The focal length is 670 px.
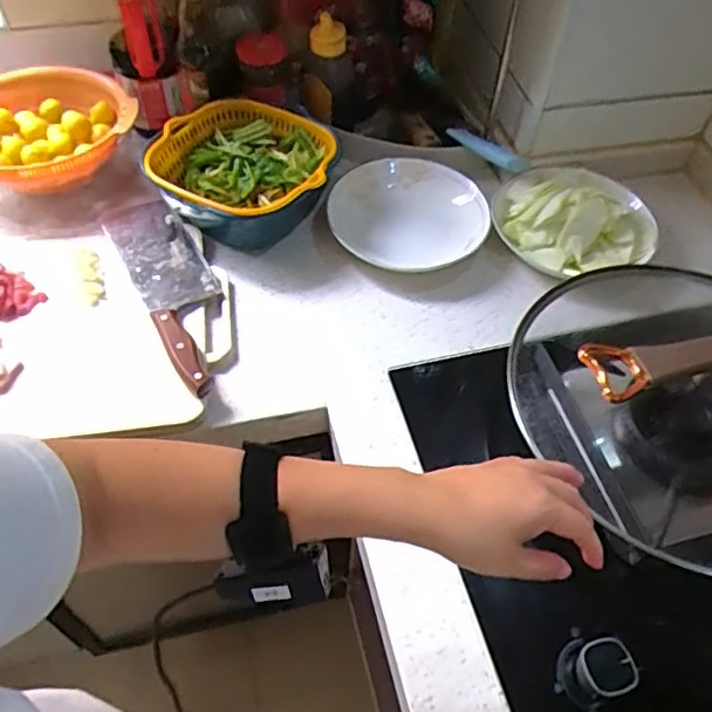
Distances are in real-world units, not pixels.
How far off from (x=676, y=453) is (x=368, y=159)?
19.95 inches

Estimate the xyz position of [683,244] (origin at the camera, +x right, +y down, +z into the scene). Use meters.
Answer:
(0.432, -0.147, 0.884)

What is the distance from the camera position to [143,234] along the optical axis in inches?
31.14

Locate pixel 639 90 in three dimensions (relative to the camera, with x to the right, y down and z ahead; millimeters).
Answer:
(352, -328, 829)

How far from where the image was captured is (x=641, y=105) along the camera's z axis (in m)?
0.845

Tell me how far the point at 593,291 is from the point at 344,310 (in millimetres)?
268

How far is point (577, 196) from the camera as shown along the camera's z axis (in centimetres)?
78.2

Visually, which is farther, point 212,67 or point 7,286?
point 212,67

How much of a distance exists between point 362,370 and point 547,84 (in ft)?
1.359

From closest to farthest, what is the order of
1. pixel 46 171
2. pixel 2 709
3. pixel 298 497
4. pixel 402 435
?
pixel 2 709, pixel 298 497, pixel 402 435, pixel 46 171

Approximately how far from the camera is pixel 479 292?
77.8 centimetres

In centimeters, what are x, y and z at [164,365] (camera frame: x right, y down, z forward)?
(-19.2, 1.0, 67.3)

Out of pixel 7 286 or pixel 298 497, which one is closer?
pixel 298 497

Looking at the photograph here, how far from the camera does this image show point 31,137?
85.2 cm

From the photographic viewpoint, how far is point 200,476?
39.4 centimetres

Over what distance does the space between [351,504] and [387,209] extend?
1.704 feet

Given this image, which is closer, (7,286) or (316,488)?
(316,488)

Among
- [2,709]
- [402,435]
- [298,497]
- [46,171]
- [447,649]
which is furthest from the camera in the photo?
[46,171]

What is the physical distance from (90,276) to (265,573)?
1.523 ft

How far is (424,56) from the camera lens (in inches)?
35.63

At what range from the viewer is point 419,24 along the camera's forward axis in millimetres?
833

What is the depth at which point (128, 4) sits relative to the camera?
834 mm

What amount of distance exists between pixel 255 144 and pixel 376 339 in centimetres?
29.2
